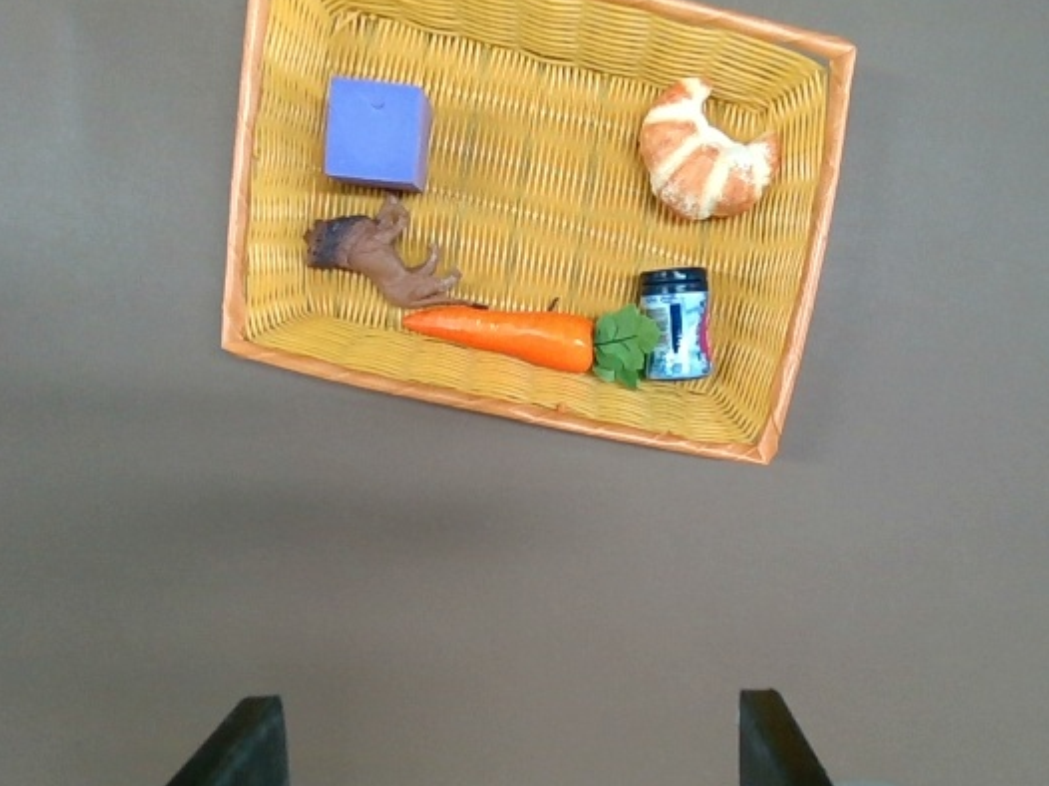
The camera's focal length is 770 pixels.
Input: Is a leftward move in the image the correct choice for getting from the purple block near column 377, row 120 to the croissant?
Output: No
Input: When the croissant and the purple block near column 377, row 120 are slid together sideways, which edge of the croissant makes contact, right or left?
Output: Left
